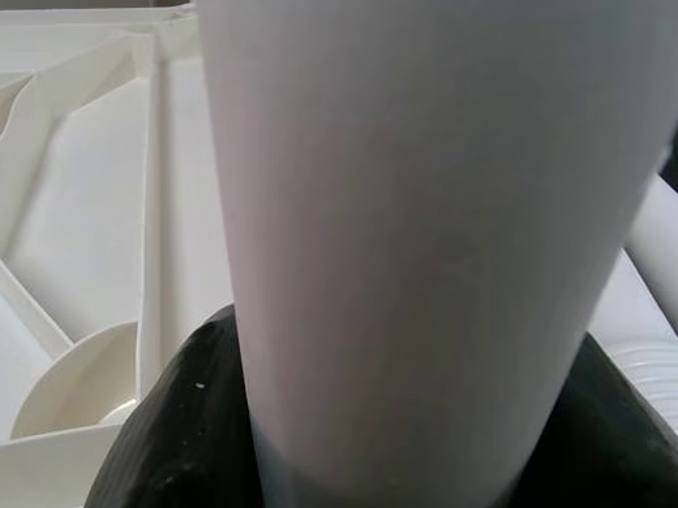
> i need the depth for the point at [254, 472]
about 6 cm
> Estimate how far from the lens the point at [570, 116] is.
about 5 cm
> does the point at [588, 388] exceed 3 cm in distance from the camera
yes
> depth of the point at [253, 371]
about 6 cm
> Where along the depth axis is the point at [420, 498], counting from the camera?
about 6 cm
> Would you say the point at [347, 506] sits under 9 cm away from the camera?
yes
